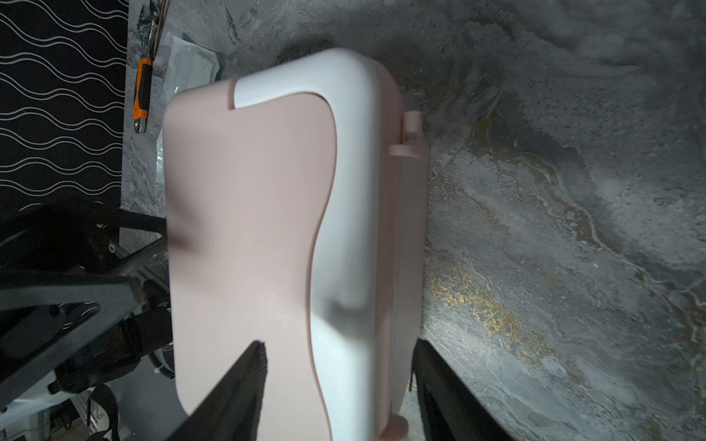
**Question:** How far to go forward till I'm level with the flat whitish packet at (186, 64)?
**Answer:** 36.0 cm

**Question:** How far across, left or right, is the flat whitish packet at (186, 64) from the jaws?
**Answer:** 23.6 cm left

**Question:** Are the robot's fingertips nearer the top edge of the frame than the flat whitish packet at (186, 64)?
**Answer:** no

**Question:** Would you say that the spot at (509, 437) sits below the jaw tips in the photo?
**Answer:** yes

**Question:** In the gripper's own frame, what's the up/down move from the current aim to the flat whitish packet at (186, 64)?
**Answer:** 11.2 cm up

